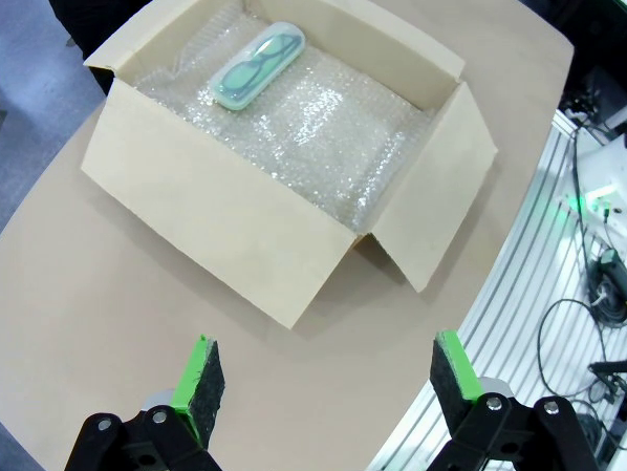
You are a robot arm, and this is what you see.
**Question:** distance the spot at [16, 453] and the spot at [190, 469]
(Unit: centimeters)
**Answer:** ~168 cm

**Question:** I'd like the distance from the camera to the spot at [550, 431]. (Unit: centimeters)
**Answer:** ~8 cm

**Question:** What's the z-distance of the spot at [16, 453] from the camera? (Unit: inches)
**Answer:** ~39 in

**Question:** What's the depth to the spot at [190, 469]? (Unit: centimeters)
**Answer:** ~8 cm

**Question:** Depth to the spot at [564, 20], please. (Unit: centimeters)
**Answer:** ~135 cm

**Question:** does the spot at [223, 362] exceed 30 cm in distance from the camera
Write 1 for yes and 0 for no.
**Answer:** 1

